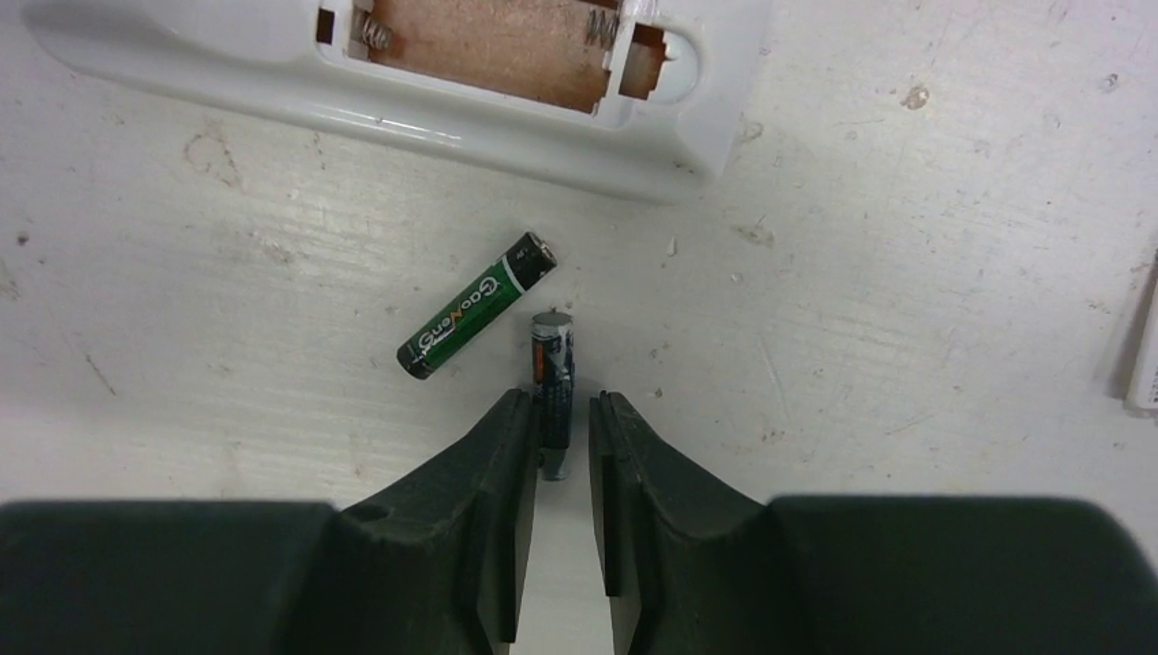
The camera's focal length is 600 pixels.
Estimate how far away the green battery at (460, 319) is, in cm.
14.0
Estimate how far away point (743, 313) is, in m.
0.145
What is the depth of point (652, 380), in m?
0.150
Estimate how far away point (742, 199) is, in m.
0.136
